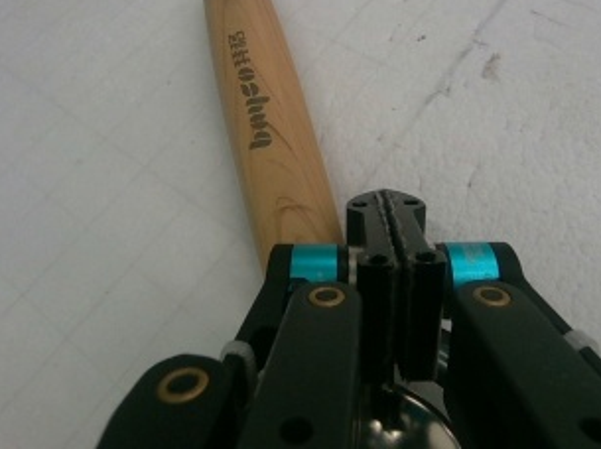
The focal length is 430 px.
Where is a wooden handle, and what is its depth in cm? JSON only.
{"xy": [282, 178], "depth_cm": 10.5}
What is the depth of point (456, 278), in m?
0.077
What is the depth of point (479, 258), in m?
0.079
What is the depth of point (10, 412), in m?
0.104
